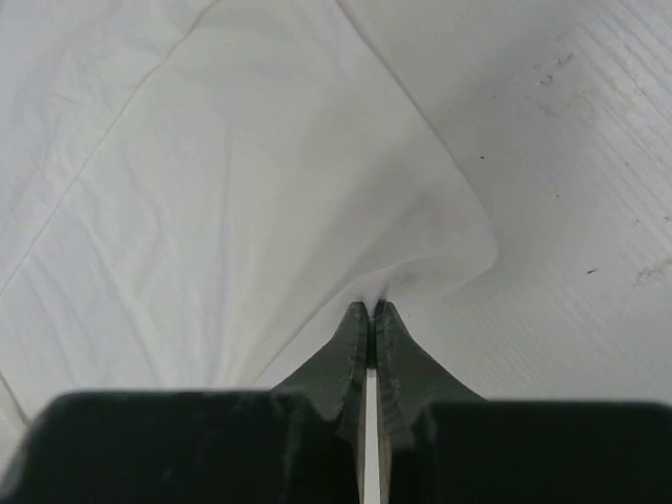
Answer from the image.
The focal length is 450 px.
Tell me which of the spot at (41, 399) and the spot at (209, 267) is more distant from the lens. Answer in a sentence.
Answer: The more distant is the spot at (41, 399).
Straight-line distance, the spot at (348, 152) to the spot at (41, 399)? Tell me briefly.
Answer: Looks like 38.1 centimeters.
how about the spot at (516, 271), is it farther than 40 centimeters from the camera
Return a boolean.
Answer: False
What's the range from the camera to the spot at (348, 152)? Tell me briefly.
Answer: About 22.4 centimeters from the camera.
